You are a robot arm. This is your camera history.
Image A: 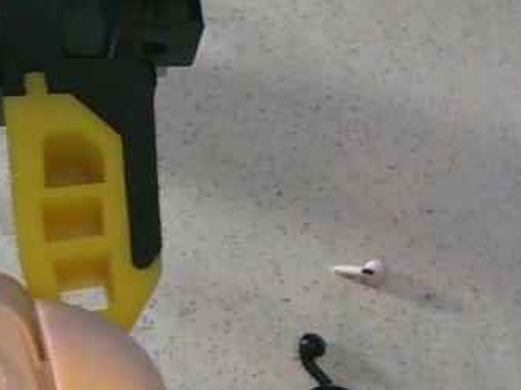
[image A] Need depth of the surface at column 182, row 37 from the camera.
14.8 cm
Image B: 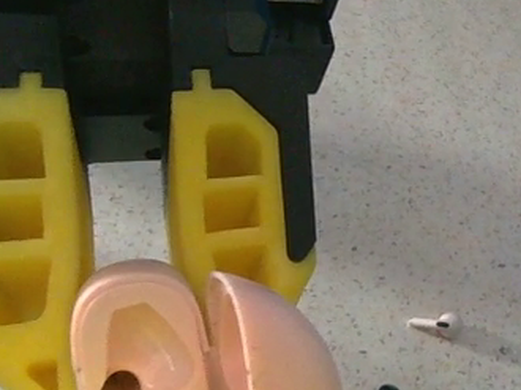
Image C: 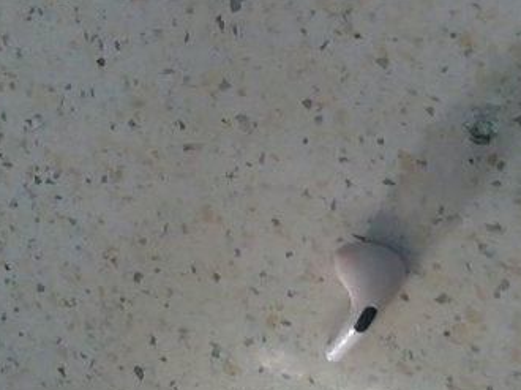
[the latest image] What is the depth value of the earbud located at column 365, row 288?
14.4 cm
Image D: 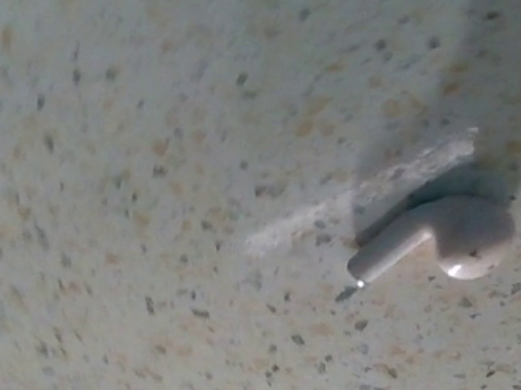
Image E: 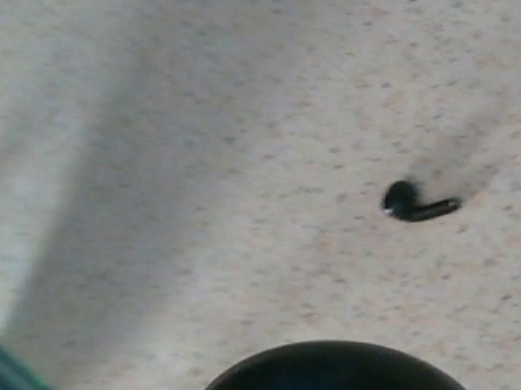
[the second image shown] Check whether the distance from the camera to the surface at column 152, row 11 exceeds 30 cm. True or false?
false
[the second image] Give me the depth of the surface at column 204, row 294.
11.4 cm
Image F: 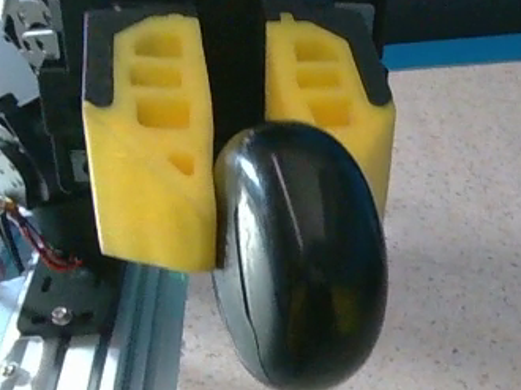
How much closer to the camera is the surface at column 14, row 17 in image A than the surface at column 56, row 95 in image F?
6.7 cm
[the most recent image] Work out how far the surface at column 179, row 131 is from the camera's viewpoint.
12.5 cm
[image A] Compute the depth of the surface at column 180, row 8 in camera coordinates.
14.6 cm
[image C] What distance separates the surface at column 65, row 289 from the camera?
18.6 cm
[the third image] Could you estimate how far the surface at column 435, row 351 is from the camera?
14.2 cm
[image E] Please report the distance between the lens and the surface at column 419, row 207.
25.3 cm
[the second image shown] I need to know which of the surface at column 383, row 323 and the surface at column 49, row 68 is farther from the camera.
the surface at column 383, row 323
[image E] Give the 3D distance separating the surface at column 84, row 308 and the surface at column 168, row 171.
10.8 cm
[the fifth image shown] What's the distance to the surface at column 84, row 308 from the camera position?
39.1 cm
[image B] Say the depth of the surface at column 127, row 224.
39.7 cm
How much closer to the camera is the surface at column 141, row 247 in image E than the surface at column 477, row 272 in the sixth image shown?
10.1 cm
